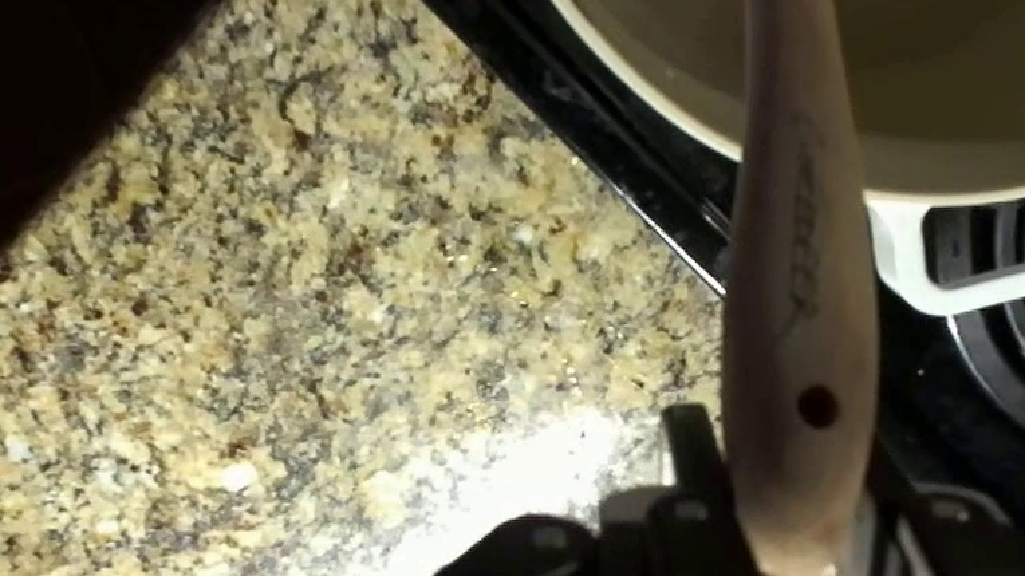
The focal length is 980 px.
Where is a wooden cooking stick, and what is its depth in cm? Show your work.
Position in the image: (799, 363)
Endpoints: (732, 242), (868, 242)
Apparent size = 868 - 732 = 136 px
Real size ≈ 2.1 cm
Distance = focal length × real size / apparent size = 980 × 2.1 / 136 = 15.1 cm
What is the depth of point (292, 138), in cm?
39.4
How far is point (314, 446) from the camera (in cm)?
44.5
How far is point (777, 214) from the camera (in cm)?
15.0
